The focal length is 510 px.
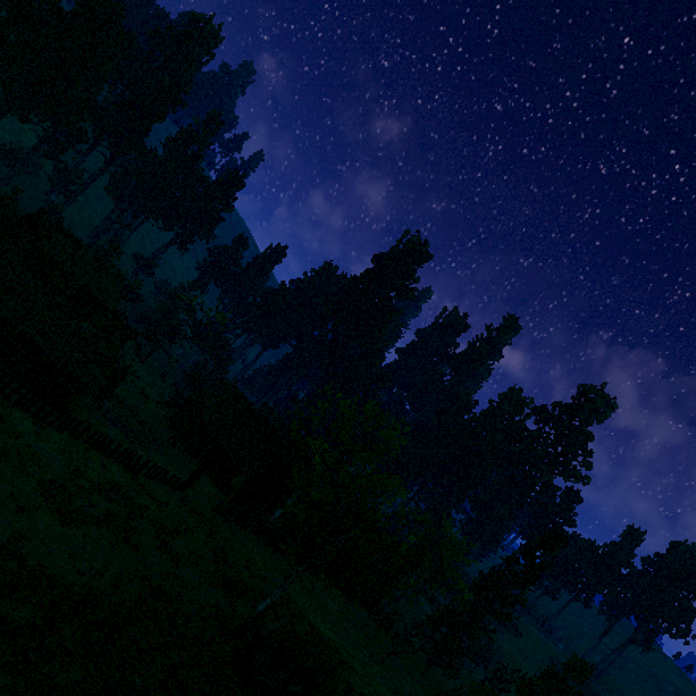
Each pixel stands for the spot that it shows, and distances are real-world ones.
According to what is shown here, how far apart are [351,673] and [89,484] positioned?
21037 mm

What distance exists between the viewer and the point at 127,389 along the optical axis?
5479 cm

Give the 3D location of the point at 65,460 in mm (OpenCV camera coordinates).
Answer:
(-15364, 6266, 26387)

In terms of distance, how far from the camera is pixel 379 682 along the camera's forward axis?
34.6m

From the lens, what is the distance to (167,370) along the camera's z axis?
2922 inches

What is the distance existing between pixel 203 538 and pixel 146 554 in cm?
861

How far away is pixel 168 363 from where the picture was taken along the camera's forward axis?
7410 centimetres

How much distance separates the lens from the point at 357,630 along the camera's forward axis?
4625cm

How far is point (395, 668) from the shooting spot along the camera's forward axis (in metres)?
44.6

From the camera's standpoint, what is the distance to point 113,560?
21.3 meters

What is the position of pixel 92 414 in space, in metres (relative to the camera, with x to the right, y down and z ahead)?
(-22.13, 6.03, 42.60)

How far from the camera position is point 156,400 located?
59295mm

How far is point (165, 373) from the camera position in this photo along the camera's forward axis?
74.3m

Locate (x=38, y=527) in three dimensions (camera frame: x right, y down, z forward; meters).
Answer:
(-12.79, 7.50, 19.67)
